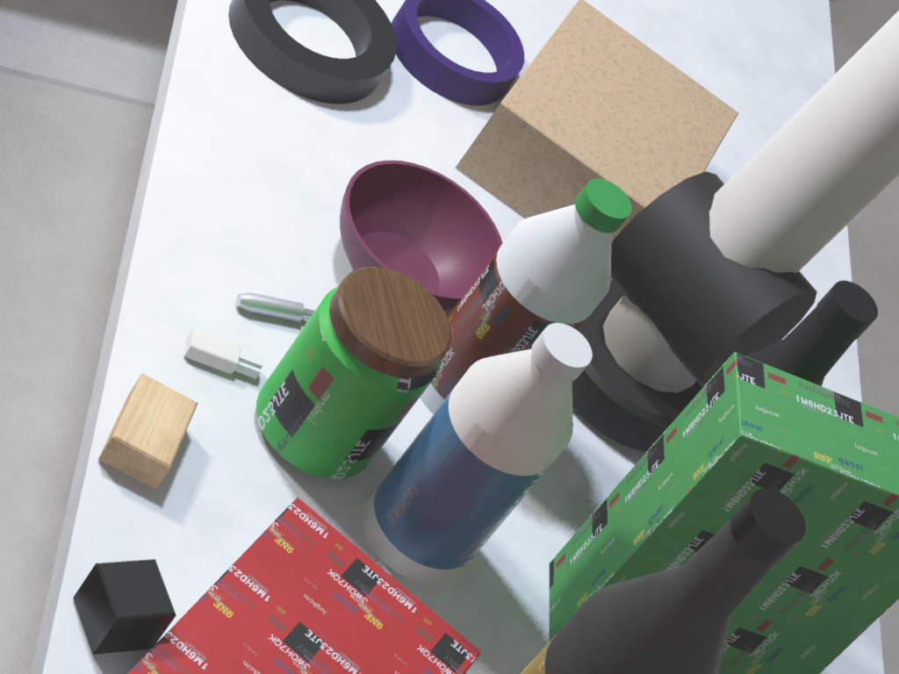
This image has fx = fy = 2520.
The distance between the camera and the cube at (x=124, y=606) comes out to 128 cm.
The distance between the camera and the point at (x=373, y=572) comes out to 140 cm.
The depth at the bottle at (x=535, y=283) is 145 cm.
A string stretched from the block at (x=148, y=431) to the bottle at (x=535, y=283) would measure 24 cm.
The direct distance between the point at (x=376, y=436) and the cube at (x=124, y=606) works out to 21 cm.
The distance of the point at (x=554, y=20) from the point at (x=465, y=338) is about 44 cm.
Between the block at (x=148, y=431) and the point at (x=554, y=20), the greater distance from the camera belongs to the point at (x=554, y=20).
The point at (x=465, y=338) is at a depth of 150 cm.
